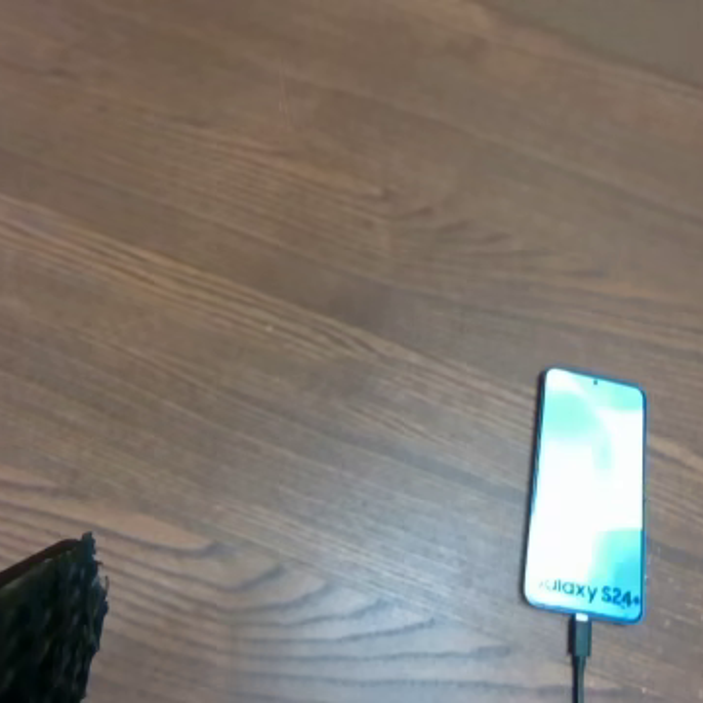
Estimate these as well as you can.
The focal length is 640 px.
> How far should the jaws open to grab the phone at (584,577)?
75 millimeters.
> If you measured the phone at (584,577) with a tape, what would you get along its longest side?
155 millimeters.
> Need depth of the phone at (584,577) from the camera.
389 millimeters.
